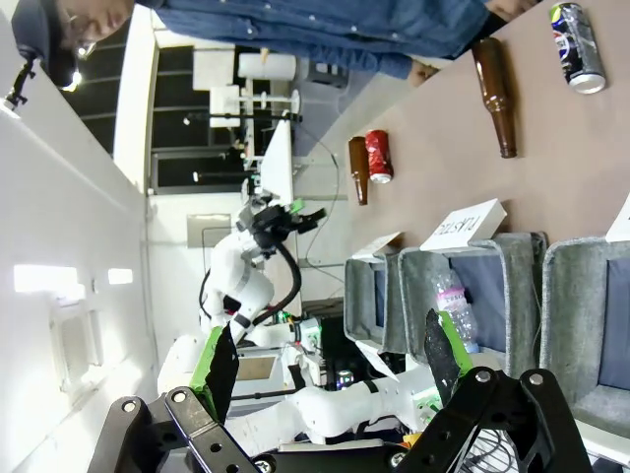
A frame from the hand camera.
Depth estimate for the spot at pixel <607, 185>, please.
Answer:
0.315 meters
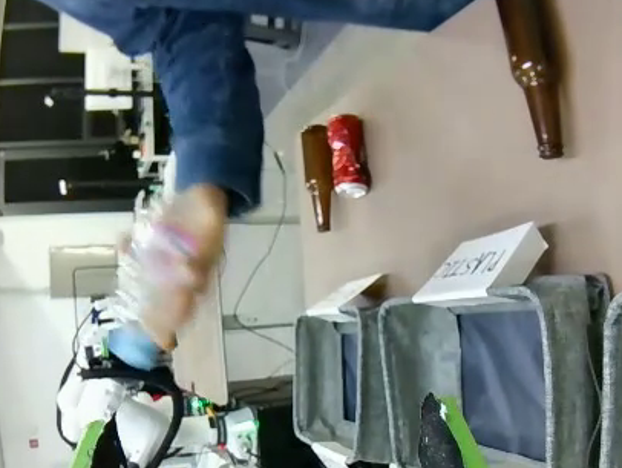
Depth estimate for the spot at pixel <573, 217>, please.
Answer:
0.489 meters
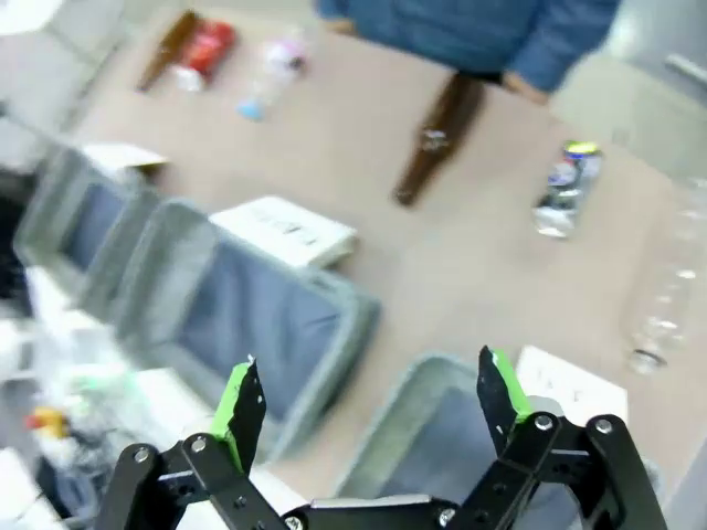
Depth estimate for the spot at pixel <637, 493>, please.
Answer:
0.062 meters
